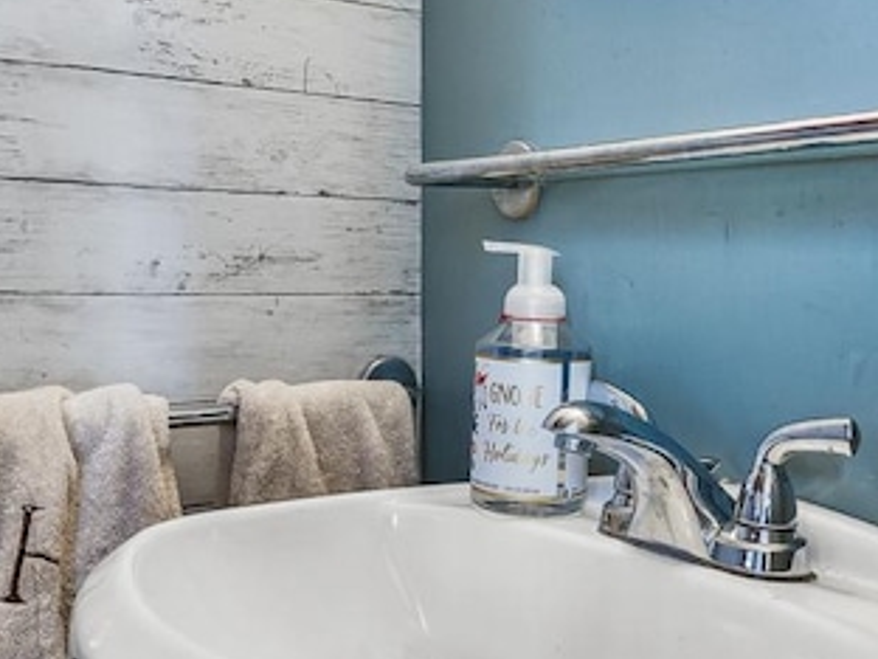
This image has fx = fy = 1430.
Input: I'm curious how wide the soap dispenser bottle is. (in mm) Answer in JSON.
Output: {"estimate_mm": 76}
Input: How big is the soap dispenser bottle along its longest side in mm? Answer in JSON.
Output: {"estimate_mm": 191}
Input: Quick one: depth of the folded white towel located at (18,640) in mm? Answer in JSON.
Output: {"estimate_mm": 1003}
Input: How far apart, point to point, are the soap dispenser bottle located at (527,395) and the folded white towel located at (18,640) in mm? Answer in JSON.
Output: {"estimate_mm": 396}
